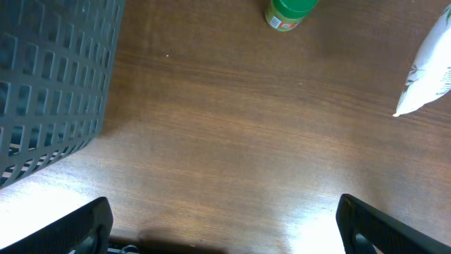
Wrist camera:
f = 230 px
<question>Which way should you move, and how far in each direction, so you point directly at the green-lidded jar at 287,11, in metres? No need to be exact. Number only. Positive means right and down.</question>
<answer>(0.09, -0.08)</answer>
<question>What's the approach distance from the fingertips to the green-lidded jar at 287,11, in metres? No need to be exact. Number only.</question>
<answer>0.32</answer>
<question>is the gripper right of the dark grey perforated basket at 58,32
Write 1 for yes and 0 for no.</question>
<answer>1</answer>
<question>how much further forward from the fingertips to the dark grey perforated basket at 58,32
I need it in metres. No need to be exact. Number only.</question>
<answer>0.17</answer>
<question>Vertical offset of the dark grey perforated basket at 58,32 w.r.t. gripper axis, gripper frame. I need it in metres. No need to be exact. Number only. Count down as positive.</question>
<answer>-0.06</answer>
